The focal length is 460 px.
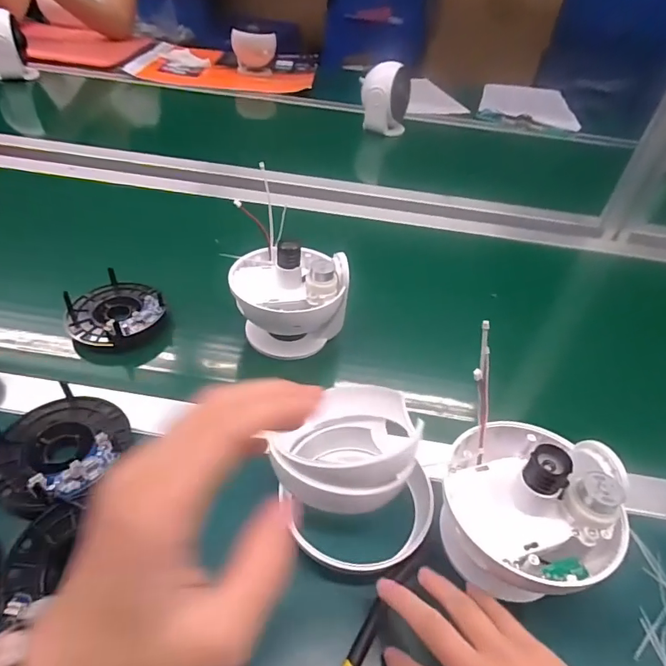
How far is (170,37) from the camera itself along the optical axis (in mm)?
2319

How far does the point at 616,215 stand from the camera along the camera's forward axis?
717mm

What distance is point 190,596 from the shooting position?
144mm

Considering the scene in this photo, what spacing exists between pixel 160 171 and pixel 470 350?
0.710 meters

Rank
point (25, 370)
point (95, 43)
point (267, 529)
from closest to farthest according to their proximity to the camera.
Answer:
1. point (267, 529)
2. point (25, 370)
3. point (95, 43)

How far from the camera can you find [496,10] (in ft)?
7.090

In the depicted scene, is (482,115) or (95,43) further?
(95,43)

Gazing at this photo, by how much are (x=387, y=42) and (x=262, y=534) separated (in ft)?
8.871

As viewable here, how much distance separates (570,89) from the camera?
7.320ft

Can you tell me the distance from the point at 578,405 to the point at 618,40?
1895 mm

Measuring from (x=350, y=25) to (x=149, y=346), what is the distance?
2418 mm

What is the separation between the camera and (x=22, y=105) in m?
1.076

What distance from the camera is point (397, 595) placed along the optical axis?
0.287 m

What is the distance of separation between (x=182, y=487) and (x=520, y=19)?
8.766 ft

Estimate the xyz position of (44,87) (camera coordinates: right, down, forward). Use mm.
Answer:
(-906, -771, 1432)

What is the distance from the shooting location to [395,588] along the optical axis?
0.960ft

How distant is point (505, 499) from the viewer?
313 mm

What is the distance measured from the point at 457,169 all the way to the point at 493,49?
168.0 cm

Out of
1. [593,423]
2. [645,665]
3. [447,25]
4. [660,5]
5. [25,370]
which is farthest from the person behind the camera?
[447,25]

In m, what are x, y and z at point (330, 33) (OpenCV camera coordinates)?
(-0.011, -1.520, 2.316)

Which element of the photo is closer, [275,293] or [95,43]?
[275,293]

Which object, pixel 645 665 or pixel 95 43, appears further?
pixel 95 43

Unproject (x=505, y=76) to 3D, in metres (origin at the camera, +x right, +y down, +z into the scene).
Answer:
(0.881, -1.313, 2.337)
